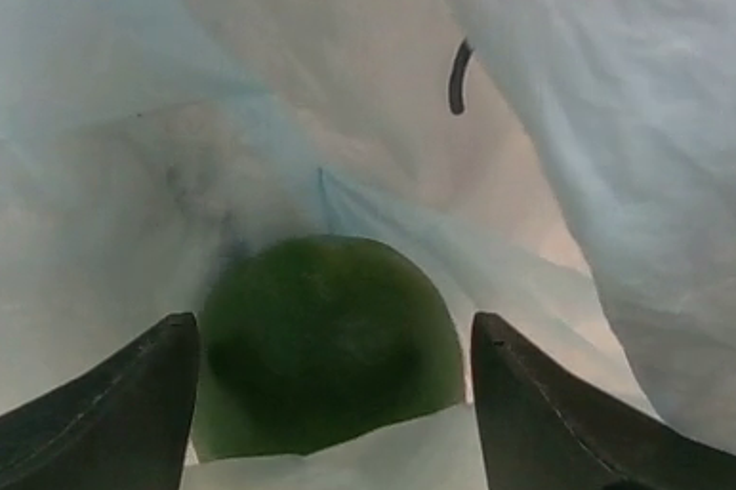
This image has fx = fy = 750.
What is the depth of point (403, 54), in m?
0.184
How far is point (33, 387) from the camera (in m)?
0.178
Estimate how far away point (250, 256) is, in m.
0.190
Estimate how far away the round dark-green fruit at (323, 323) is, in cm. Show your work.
Actual size ≈ 4.6 cm
Endpoints: (318, 237), (330, 444)
Apparent size = sqrt((330 - 318)^2 + (444 - 237)^2) = 207 px
Distance from the camera = focal length * actual size / apparent size = 750 * 4.6 / 207 = 16.7 cm
